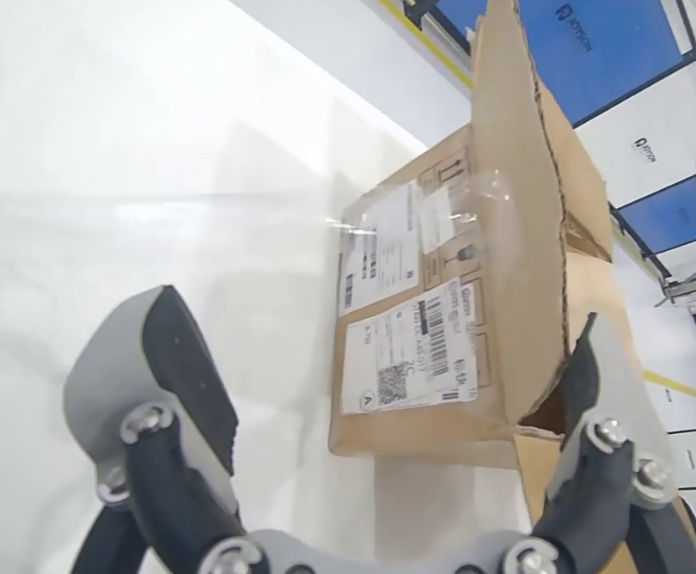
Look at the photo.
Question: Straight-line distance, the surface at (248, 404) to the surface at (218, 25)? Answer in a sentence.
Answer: The distance of the surface at (248, 404) from the surface at (218, 25) is about 35.2 centimeters.

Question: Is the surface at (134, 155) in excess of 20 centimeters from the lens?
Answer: Yes.

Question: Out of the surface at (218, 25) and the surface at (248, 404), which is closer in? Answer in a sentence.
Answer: Between the surface at (218, 25) and the surface at (248, 404), the one more in the foreground is the surface at (248, 404).

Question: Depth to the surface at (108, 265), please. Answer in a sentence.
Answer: From the lens, the surface at (108, 265) is about 27.1 centimeters away.

